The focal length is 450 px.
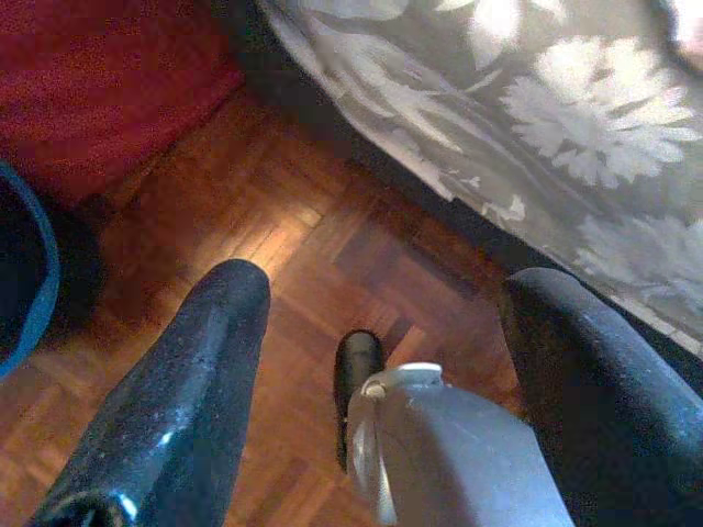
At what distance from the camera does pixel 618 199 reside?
284 millimetres

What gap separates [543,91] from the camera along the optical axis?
25.3cm

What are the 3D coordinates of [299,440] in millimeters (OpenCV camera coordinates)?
(-76, 255, 634)

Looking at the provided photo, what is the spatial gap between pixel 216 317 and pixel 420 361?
1.957ft

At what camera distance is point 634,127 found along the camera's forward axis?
9.47 inches

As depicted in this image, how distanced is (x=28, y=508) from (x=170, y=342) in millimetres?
775

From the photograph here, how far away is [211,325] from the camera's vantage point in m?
0.069

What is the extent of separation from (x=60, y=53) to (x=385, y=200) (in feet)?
1.374

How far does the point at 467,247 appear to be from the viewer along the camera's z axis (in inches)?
25.55

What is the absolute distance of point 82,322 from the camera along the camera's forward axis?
0.629 metres

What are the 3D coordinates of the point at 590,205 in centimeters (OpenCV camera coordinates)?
(17.0, -4.2, 30.9)

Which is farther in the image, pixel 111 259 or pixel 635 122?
pixel 111 259

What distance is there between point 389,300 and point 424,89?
374mm

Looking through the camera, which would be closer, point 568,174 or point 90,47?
point 568,174

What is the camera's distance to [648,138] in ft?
0.790

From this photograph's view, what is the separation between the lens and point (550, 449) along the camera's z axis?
0.082 m

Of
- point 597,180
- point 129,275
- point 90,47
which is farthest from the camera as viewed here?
point 129,275

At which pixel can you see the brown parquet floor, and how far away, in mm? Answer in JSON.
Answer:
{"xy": [276, 231], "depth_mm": 645}
